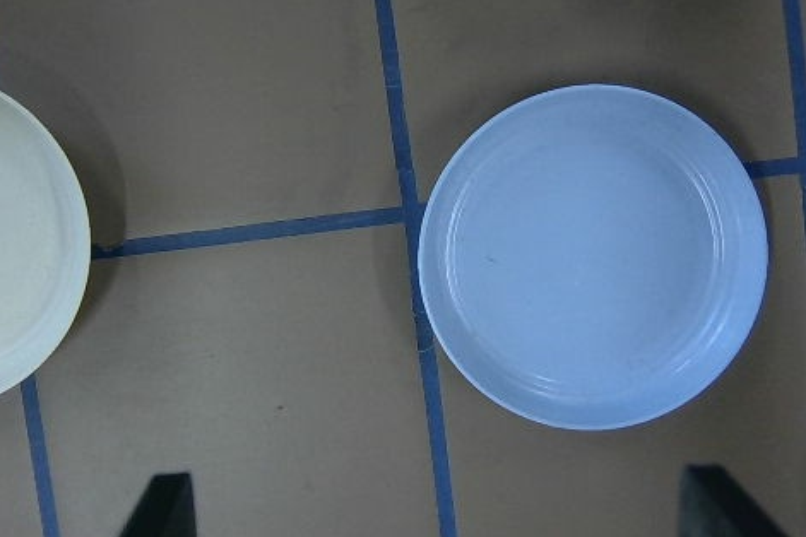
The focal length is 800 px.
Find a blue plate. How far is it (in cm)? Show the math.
Position in the image: (591, 255)
Edge pixels: (418, 257), (769, 257)
Size in pixels = 769 − 418 = 351 px
Physical size ≈ 20.2 cm
Distance from the camera = focal length × physical size / size in pixels = 800 × 20.2 / 351 = 46.0 cm
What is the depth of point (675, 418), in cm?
48.8
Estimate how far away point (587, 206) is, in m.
0.475
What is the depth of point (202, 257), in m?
0.489
